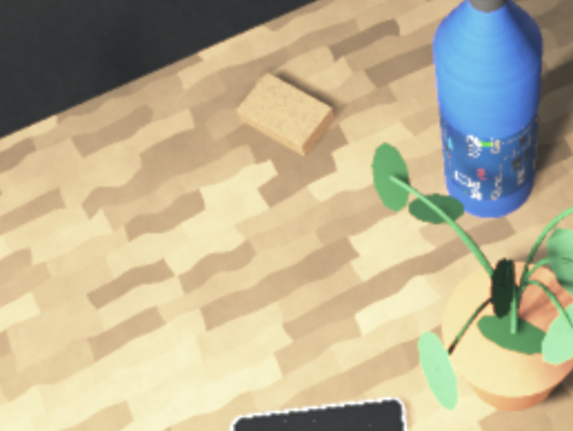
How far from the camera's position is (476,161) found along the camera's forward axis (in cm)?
96.7

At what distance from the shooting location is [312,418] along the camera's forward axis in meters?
1.003

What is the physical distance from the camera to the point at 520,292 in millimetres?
801

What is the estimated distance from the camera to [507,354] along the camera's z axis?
897 mm

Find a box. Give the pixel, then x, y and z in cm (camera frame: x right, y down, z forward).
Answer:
(285,114), at (-0.1, -10.1, 112.8)

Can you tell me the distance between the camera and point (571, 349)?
680mm
